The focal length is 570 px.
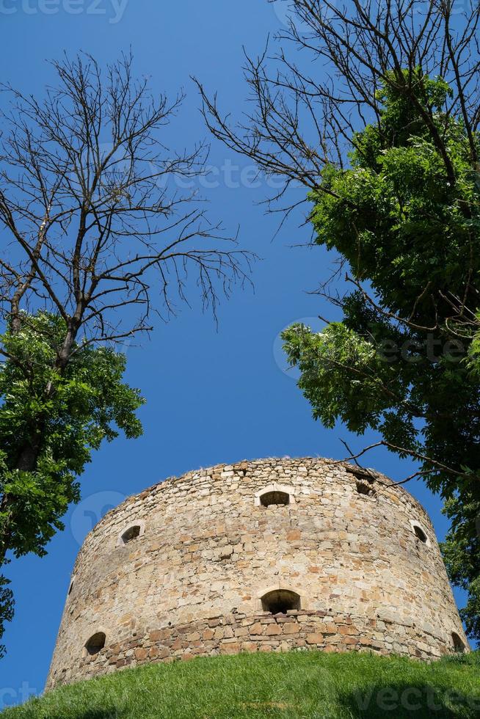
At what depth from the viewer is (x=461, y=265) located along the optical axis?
257 inches

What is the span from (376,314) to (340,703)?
512 cm

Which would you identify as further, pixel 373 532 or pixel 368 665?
pixel 373 532

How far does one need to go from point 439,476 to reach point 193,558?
663cm

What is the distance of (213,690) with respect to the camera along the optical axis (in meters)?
7.89

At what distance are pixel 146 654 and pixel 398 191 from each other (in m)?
9.19

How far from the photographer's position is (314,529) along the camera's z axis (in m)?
11.9

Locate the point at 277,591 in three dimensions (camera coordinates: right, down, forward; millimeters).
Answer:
(728, 4473, 10969)

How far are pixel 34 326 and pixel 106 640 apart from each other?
6.70 m

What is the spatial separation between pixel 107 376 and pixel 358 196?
15.6 feet

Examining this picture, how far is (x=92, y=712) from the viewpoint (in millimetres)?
7656

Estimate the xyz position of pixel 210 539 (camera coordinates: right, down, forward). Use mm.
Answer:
(-625, 3791, 11984)

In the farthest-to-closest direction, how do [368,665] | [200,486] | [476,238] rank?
[200,486] → [368,665] → [476,238]

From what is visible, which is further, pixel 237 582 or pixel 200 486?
pixel 200 486

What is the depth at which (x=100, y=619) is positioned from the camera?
11.9 metres

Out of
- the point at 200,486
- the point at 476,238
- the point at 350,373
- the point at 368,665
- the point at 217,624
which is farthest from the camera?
the point at 200,486

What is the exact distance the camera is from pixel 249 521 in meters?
12.1

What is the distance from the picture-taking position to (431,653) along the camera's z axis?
1095 cm

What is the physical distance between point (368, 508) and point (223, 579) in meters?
3.71

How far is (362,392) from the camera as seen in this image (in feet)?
24.3

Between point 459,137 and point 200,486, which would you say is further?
point 200,486

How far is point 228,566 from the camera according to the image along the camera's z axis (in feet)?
37.4

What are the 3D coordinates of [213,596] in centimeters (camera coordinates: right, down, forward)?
(-52, 457, 1099)
